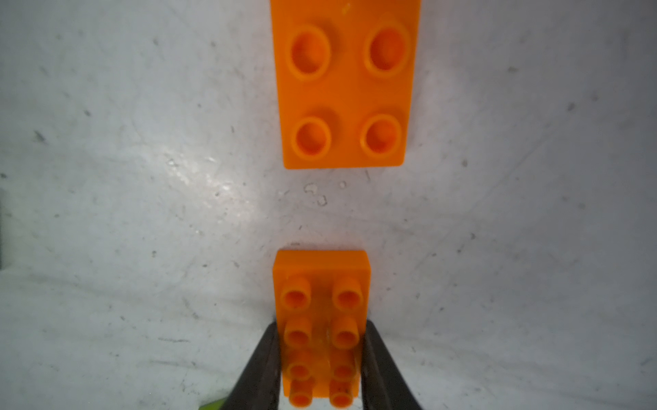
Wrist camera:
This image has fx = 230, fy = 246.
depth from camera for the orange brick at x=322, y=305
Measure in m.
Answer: 0.078 meters
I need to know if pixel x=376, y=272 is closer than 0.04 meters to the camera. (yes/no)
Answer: no
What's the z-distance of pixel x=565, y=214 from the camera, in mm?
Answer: 76 millimeters
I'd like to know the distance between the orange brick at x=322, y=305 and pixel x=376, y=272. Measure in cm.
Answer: 2.3 centimeters
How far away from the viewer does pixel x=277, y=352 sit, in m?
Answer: 0.078 meters
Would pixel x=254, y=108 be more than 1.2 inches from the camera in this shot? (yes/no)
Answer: yes
